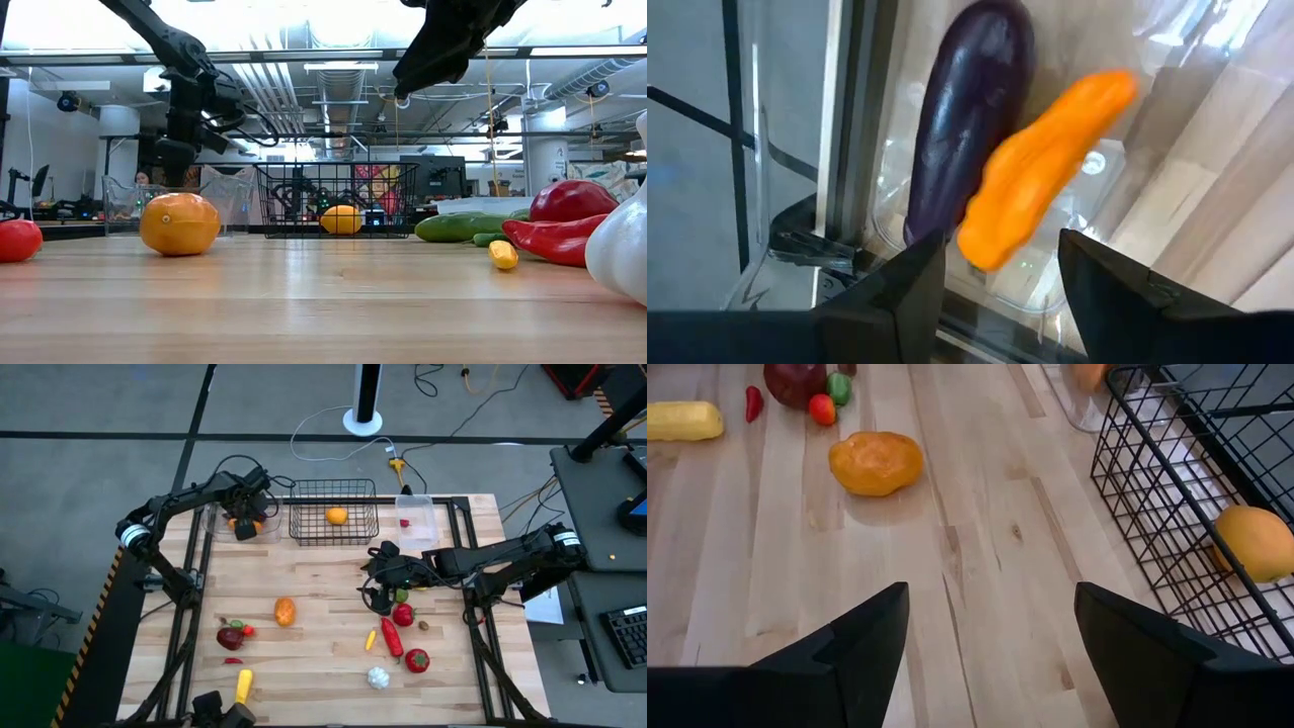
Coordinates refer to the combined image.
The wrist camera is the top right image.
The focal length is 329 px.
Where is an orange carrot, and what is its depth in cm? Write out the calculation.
Location: (1046, 152)
Edges: (964, 257), (1104, 72)
Span in the image = sqrt((1104 - 964)**2 + (257 - 72)**2) = 232 px
Physical span ~ 10.6 cm
Distance = focal length * physical span / span in the image = 329 * 10.6 / 232 = 15.0 cm
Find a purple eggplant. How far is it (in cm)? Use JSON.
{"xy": [965, 120], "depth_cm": 14.4}
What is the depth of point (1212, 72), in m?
0.142
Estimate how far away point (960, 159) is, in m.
0.156
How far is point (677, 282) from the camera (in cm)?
211.0
